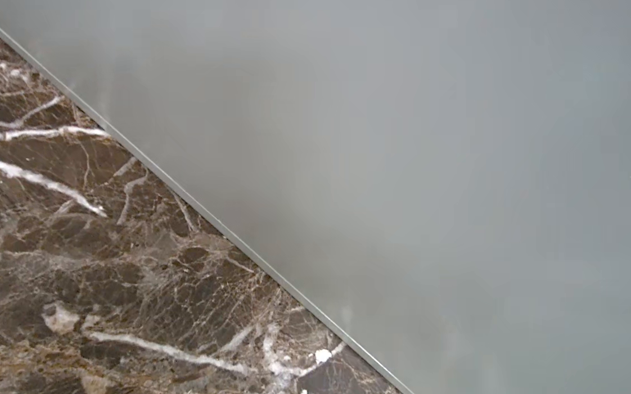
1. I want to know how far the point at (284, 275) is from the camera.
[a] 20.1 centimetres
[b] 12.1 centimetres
[a]
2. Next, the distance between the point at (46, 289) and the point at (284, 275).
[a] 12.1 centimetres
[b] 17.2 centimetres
[a]
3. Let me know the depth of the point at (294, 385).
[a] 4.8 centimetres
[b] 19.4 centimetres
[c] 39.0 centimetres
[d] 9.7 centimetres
[b]
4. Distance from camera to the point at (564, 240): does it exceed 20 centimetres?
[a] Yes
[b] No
[b]
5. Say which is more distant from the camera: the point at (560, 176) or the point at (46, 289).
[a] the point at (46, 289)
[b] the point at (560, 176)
[a]
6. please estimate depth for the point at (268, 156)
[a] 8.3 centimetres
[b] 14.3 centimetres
[b]
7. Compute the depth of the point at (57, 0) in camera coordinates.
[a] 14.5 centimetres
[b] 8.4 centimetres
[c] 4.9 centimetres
[a]
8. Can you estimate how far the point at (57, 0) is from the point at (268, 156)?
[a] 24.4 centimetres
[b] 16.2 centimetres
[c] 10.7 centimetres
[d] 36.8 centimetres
[c]
